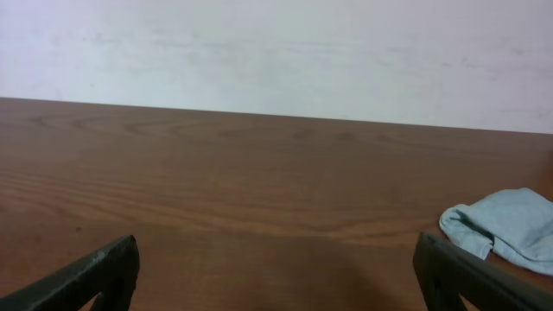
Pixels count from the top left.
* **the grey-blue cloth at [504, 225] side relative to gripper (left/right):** right
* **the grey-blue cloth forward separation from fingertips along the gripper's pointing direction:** 190 millimeters
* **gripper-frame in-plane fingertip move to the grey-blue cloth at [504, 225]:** 267 millimeters right and 138 millimeters down
